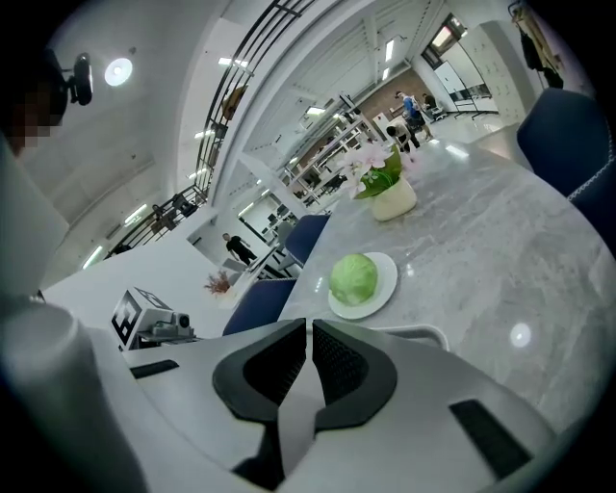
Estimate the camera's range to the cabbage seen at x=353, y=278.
0.8 feet
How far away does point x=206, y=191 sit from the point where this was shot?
12.2 feet
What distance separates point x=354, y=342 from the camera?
0.2 feet
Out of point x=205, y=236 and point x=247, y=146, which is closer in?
Point x=247, y=146
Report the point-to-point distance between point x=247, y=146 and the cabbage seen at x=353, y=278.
11.0 feet
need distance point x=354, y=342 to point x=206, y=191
16.9 feet
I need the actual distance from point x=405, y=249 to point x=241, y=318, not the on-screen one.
1.8 feet
